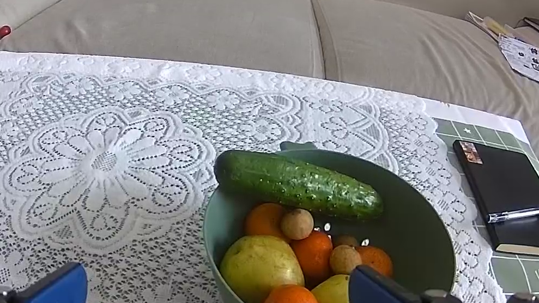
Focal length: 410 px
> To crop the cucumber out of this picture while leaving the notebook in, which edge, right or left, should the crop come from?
Left
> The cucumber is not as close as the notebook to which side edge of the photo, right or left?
Right
